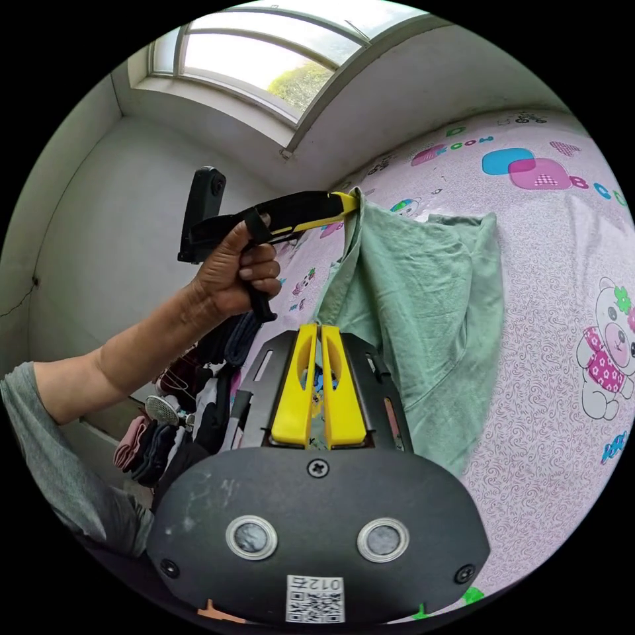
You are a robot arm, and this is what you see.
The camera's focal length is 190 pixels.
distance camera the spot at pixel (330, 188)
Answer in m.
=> 1.82 meters
